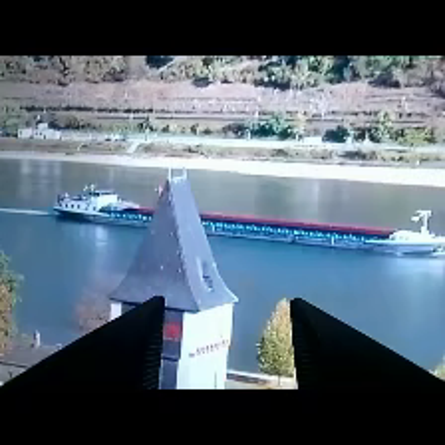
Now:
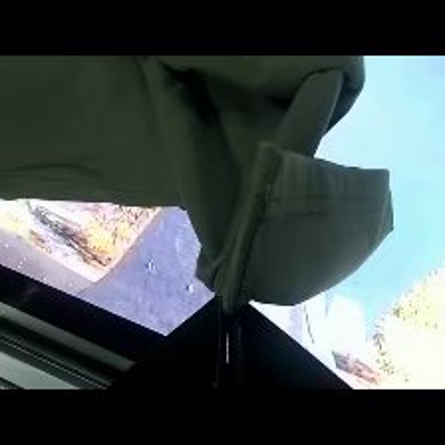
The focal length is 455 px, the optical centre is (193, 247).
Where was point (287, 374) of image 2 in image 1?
on the gripper
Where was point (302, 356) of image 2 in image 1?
on the gripper
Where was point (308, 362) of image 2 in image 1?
on the gripper
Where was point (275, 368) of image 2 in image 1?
on the gripper
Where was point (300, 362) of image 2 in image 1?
on the gripper
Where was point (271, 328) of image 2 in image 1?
on the gripper
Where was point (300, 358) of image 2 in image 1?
on the gripper
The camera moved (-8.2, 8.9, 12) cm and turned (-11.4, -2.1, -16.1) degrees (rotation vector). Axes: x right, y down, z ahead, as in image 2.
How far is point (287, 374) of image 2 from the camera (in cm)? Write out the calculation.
Same point in image 1: it moves with the camera, so can't triangulate
Depth: about 10.9 cm
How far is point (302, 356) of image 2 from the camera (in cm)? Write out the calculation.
Same point in image 1: it moves with the camera, so can't triangulate
Depth: about 11.8 cm
